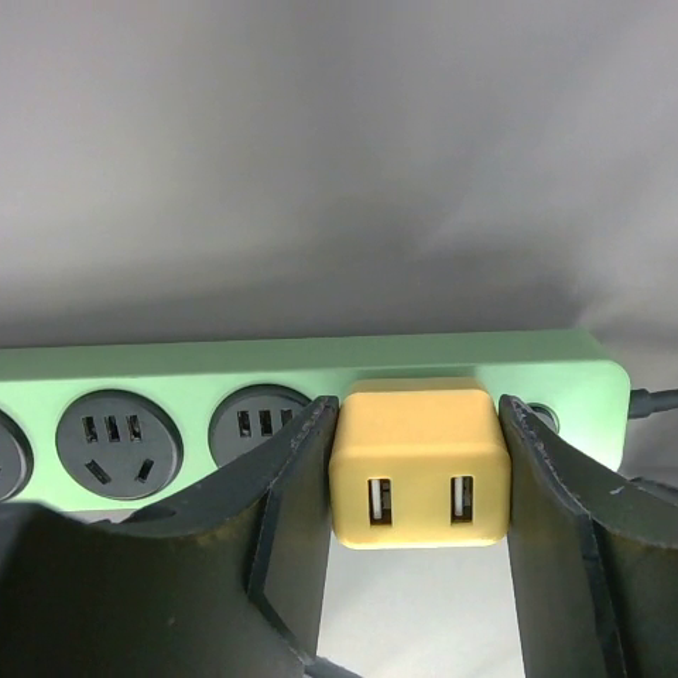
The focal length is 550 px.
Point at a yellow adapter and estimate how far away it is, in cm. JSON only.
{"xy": [418, 465], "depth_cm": 12.4}
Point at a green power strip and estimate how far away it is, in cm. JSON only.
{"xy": [560, 370], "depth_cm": 16.8}
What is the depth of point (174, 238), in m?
0.181
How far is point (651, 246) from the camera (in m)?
0.205
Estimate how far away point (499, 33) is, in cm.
16.6
